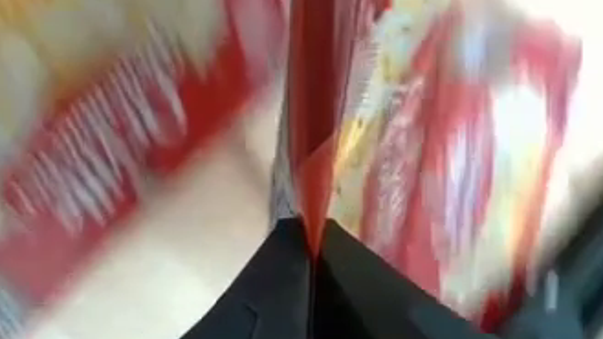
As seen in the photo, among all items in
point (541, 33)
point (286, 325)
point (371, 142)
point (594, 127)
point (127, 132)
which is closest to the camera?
point (286, 325)

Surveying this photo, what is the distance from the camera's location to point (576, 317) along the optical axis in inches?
13.77

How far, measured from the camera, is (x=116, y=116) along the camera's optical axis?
18.4 centimetres

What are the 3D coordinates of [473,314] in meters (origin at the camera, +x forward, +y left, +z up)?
(0.324, -0.089, -0.075)

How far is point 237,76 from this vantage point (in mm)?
204

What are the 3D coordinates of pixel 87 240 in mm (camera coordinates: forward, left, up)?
(192, 70, -23)

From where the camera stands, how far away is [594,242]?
0.363 m

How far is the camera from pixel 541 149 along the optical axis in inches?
12.90

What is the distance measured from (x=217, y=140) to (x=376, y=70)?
0.079 m

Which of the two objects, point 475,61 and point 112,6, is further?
point 475,61

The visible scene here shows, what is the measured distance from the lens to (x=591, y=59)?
0.336 m

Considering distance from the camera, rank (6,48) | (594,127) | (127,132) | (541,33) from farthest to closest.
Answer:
(594,127) → (541,33) → (127,132) → (6,48)

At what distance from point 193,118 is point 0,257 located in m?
0.075

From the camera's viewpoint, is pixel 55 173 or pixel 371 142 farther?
pixel 371 142

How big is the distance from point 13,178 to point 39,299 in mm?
45

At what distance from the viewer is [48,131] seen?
0.175m

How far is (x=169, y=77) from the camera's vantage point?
0.189 meters

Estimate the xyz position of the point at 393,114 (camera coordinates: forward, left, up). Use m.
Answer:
(0.258, -0.038, 0.024)

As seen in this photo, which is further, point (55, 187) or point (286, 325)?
point (55, 187)

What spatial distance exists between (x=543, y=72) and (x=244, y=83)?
0.594 feet

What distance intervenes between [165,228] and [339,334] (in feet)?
0.486

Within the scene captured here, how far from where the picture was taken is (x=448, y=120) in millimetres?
279
